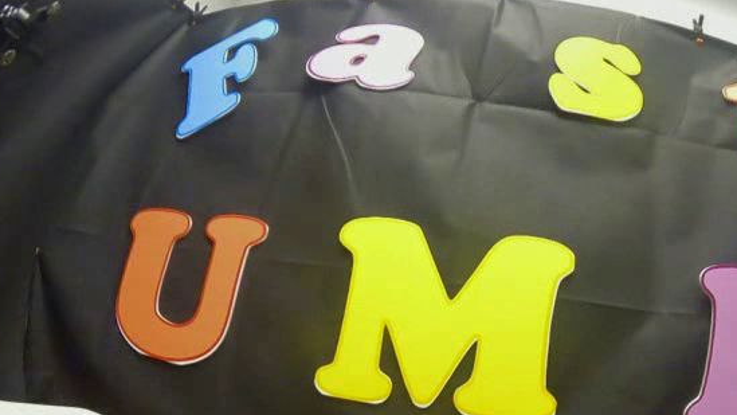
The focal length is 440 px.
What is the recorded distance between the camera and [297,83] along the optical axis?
862 mm

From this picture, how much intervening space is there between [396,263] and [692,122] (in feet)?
2.40

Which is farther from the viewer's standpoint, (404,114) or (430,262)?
(404,114)

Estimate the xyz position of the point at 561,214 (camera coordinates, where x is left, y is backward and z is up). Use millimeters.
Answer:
(-327, -680, -3)

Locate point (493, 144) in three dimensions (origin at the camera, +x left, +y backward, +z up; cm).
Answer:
(-22.7, -78.0, 14.2)

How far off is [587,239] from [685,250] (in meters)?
0.19

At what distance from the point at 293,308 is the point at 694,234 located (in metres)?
0.73

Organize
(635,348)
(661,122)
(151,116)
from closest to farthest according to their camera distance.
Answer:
(635,348) < (661,122) < (151,116)

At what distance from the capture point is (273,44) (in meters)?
0.93

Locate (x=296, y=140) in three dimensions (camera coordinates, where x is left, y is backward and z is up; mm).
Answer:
(141, -805, 149)

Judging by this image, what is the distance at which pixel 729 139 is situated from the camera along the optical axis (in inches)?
27.40

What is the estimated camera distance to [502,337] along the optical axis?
1.948 ft

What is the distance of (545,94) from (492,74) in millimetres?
123

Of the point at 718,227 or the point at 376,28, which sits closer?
the point at 718,227

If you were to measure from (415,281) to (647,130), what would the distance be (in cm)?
59.9

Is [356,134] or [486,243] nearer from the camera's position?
[486,243]

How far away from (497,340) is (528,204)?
27.2 cm

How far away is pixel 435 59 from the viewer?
0.88 meters

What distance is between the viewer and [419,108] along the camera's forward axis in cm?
81.7

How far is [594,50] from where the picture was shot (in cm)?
88.6

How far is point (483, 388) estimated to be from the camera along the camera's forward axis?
22.23 inches

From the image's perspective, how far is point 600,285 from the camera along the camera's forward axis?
604 mm

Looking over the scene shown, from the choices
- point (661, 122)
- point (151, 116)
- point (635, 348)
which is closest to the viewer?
point (635, 348)
